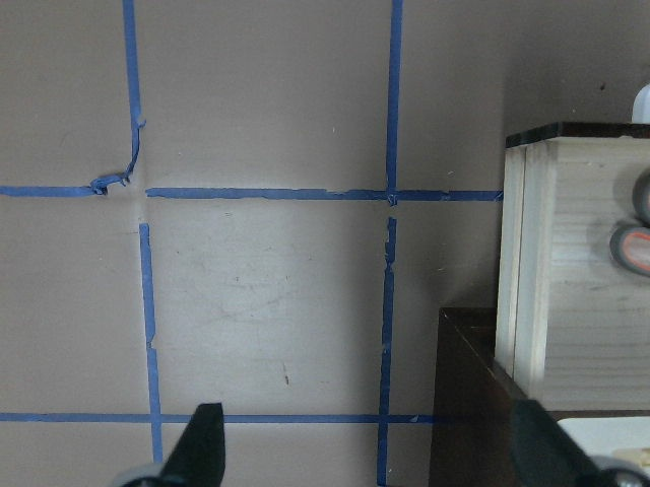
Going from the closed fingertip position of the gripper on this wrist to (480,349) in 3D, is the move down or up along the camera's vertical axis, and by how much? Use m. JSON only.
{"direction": "down", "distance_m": 0.025}

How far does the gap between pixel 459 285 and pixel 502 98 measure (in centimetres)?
18.3

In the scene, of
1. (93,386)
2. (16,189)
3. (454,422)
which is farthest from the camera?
(93,386)

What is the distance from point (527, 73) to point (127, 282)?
432 mm

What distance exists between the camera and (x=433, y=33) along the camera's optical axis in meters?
0.428

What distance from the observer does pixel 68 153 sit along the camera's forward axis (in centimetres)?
44.2

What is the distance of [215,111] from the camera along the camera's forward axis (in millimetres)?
437

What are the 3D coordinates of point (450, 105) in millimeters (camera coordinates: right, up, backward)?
(115, 131, -440)

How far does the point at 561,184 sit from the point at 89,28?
41.9 cm

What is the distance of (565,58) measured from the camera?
17.05 inches

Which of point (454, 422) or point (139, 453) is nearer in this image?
point (454, 422)

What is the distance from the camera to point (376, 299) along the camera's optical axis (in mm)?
474

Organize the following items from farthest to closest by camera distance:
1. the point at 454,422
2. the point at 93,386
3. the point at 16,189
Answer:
the point at 93,386 > the point at 16,189 > the point at 454,422

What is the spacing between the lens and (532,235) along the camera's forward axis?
308 mm

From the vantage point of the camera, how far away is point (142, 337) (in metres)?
0.478

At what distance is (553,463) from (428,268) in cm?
35.6

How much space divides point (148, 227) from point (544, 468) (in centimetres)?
41.3

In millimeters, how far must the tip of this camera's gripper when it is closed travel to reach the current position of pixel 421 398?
361

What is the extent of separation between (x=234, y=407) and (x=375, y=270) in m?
0.207

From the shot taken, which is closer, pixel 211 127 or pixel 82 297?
pixel 211 127

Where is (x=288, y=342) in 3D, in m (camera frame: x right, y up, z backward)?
(-0.040, -0.099, -0.482)

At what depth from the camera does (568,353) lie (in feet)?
1.171

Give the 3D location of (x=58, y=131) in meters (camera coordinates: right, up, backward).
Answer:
(-0.251, 0.106, -0.438)

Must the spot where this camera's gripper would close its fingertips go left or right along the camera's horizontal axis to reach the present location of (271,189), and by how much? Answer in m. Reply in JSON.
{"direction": "left", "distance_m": 0.066}

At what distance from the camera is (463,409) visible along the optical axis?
1.303 ft

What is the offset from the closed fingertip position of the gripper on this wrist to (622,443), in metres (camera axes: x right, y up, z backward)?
(0.148, -0.051, -0.094)

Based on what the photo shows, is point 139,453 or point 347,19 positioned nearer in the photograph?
point 347,19
